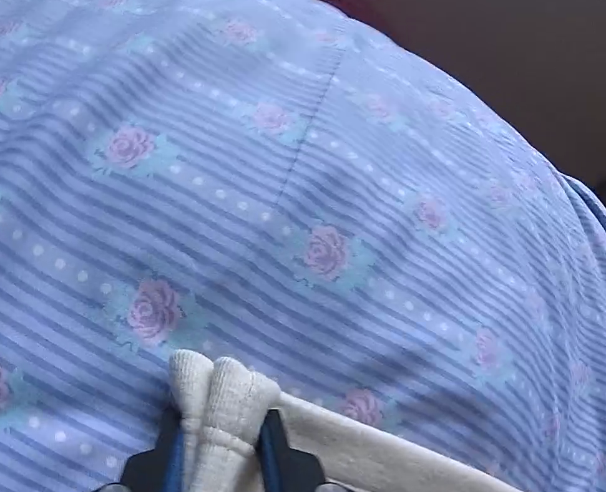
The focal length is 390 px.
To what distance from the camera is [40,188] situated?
116 millimetres

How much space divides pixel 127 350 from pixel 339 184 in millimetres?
109

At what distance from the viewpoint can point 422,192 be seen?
18.8cm

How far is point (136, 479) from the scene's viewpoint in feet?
0.23

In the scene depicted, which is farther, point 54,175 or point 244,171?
point 244,171

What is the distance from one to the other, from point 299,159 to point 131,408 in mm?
119

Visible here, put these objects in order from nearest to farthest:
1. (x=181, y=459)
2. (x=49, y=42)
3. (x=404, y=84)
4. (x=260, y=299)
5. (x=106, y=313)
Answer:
(x=181, y=459)
(x=106, y=313)
(x=260, y=299)
(x=49, y=42)
(x=404, y=84)

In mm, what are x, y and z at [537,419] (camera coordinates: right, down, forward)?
(137, 84, 168)

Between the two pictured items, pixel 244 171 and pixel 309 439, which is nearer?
pixel 309 439

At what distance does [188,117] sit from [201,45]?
0.06 metres

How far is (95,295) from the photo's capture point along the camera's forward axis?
108mm

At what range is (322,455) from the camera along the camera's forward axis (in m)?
0.11

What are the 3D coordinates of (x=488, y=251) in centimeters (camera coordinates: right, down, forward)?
(10.4, -0.2, 19.6)

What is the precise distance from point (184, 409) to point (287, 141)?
11.9cm

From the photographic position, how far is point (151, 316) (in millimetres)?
113

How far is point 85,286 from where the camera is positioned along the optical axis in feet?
0.35

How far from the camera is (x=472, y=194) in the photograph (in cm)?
21.1

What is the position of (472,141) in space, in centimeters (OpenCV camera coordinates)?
(11.8, -7.6, 24.0)

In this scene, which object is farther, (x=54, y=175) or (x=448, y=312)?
(x=448, y=312)

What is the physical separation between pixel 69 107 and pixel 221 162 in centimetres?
7.2

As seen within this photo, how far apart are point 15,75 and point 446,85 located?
0.28 meters

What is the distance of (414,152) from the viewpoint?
201mm

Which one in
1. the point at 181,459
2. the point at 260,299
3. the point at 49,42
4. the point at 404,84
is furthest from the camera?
the point at 404,84
